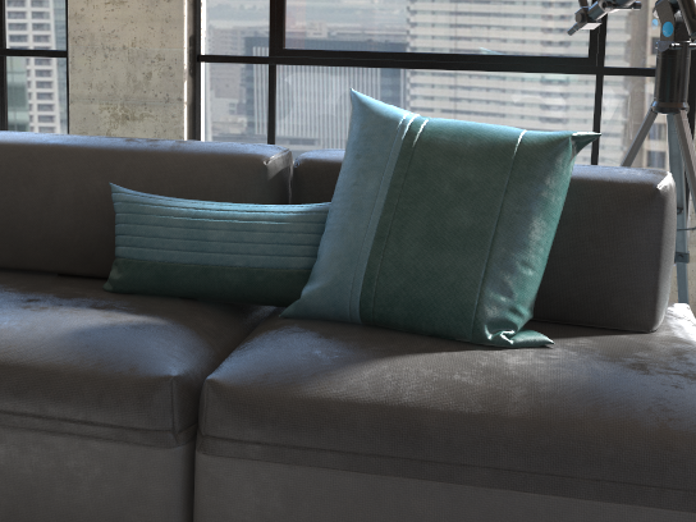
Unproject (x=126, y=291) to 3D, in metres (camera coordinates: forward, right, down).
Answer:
(2.46, -0.48, 0.07)

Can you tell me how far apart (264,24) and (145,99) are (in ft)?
1.71

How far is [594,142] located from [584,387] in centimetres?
208

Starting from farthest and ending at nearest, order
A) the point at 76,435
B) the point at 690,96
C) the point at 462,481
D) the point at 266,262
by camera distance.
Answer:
the point at 690,96, the point at 266,262, the point at 76,435, the point at 462,481

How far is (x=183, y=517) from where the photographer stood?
210cm

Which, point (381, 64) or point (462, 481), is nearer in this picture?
point (462, 481)

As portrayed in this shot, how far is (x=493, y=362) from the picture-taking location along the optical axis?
2.06 meters

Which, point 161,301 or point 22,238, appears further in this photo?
point 22,238

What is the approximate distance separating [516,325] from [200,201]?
2.46ft

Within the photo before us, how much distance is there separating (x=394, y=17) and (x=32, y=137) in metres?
1.67

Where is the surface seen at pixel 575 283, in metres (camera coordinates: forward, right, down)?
(2.37, 0.47, 0.04)

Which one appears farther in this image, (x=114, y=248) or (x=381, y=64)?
(x=381, y=64)

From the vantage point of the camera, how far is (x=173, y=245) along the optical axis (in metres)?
2.41

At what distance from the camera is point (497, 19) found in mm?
3903

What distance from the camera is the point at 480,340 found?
7.02ft

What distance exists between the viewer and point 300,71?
4.08 metres

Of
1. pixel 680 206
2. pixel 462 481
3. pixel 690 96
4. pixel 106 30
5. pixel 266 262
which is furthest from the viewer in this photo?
pixel 106 30

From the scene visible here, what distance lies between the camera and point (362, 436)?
6.44 ft

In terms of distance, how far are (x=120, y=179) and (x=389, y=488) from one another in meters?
1.03

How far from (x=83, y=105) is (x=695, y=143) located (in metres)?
2.19

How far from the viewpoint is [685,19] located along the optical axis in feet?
10.1

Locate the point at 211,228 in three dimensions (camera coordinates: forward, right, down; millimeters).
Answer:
(2404, -290, -70)

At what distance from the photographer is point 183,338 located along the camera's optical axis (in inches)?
87.9
